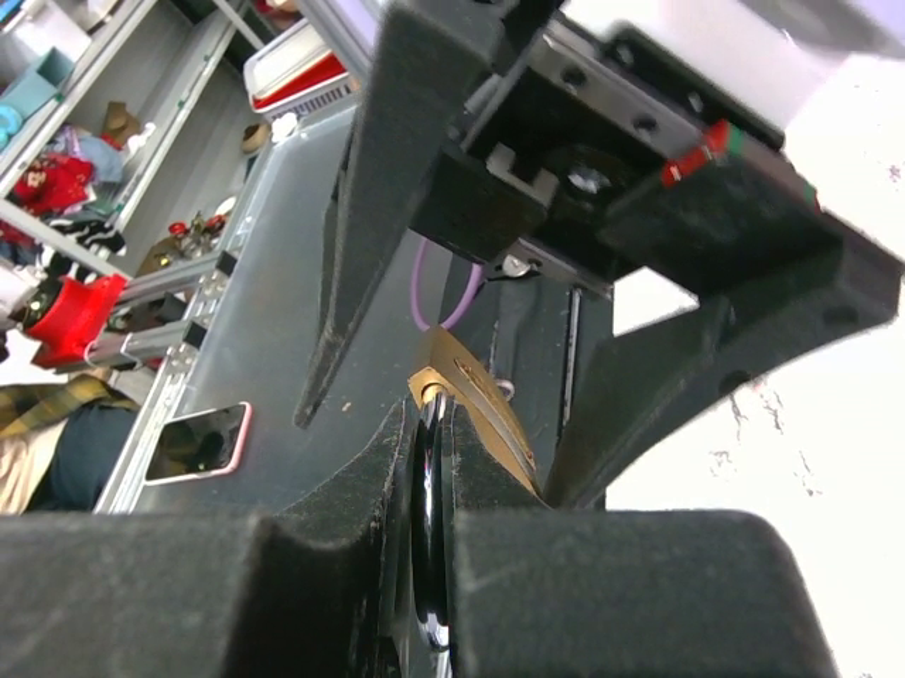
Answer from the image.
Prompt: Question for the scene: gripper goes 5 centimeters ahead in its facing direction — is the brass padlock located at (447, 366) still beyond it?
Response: No

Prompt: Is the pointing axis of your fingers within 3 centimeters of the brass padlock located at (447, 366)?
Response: Yes

